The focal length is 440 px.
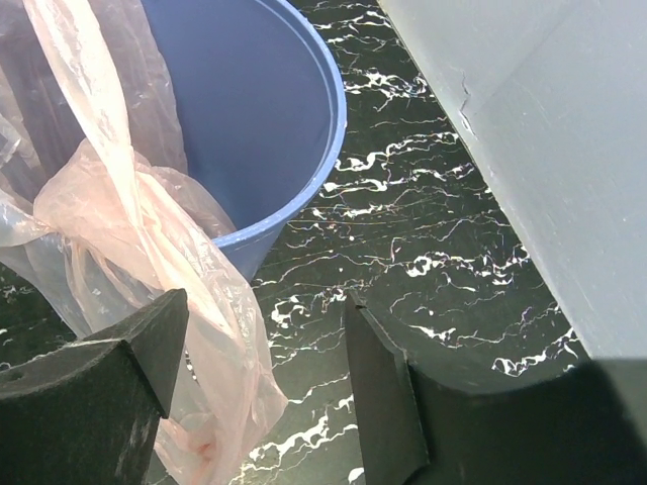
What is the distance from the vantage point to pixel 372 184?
24.69 inches

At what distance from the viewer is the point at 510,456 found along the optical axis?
51mm

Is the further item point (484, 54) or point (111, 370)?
point (484, 54)

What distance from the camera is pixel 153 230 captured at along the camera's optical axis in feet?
0.551

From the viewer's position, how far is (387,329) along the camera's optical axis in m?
0.104

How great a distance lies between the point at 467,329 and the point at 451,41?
468mm

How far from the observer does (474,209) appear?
664 millimetres

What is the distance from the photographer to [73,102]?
0.547 feet

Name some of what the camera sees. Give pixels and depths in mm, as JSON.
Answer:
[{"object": "bin", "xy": [260, 110], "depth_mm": 377}]

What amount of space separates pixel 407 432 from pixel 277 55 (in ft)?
1.048

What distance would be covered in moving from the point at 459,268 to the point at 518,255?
104 millimetres

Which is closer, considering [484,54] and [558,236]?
[558,236]

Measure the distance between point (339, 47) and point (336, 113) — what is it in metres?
0.511

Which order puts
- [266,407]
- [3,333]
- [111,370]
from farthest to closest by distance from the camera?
1. [3,333]
2. [266,407]
3. [111,370]

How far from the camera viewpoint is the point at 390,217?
610 millimetres

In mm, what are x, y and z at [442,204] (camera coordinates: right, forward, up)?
(170, 649, 55)

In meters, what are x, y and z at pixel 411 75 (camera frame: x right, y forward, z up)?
(0.148, 0.758, 0.283)

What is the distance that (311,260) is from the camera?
1.789 ft
